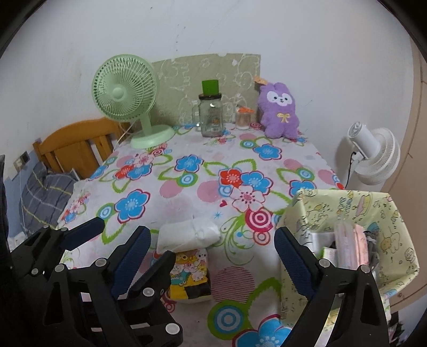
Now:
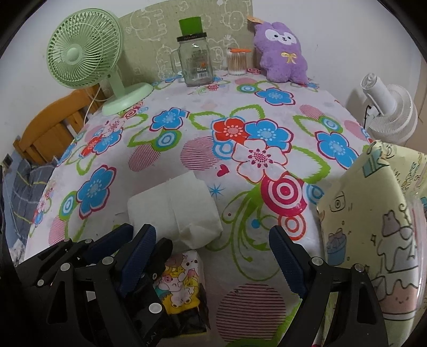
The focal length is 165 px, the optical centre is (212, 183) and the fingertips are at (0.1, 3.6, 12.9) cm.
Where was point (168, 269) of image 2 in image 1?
[187, 258]
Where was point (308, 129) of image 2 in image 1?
[285, 179]
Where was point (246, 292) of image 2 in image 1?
[231, 271]
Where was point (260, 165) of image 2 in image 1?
[246, 202]
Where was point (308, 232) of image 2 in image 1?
[272, 241]
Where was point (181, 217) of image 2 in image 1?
[199, 232]
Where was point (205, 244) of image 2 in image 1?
[210, 244]
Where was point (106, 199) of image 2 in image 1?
[142, 213]
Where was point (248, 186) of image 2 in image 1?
[237, 214]
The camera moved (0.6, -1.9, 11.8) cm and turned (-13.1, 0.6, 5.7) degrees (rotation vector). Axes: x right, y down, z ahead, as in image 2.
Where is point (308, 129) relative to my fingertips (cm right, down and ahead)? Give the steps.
Match in image 1: (285, 179)
Lens distortion: too large to triangulate
Estimated depth ≈ 21.6 cm
Right of the camera ≈ 15.1 cm
Down from the camera ≈ -8.3 cm
Offset = (right, down, depth) - fingertips = (15.1, -8.3, 21.6) - (0.1, 3.6, 12.9) = (15.0, -11.9, 8.7) cm
Would the fingertips close on that exact spot? no
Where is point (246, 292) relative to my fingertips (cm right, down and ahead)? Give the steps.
Match in image 1: (231, 271)
Lens distortion: too large to triangulate
Estimated depth ≈ 11.2 cm
Right of the camera ≈ 2.8 cm
Down from the camera ≈ 9.1 cm
Offset = (right, down, depth) - fingertips = (2.8, 9.1, 11.2) - (0.1, 3.6, 12.9) = (2.7, 5.5, -1.7) cm
Would the fingertips close on that exact spot? no
